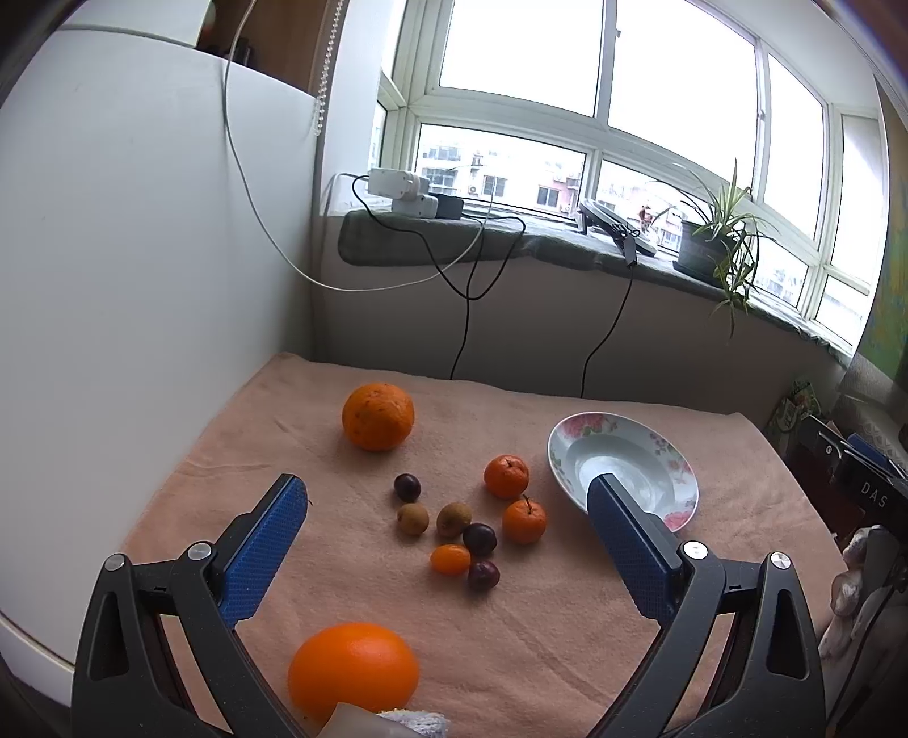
- Which of the small orange fruit seen at (505, 475) and the flowered plate is at the greater distance from the camera?
= flowered plate
- In the real world, how wide is the small orange fruit seen at (505, 475) (cm)?
= 4.1
- Can you estimate how wide the large orange seen at (376, 416) actually is (cm)?
= 7.0
- ok so the pink cloth and the large orange seen at (376, 416), which one is further away from the camera in this shot
= large orange
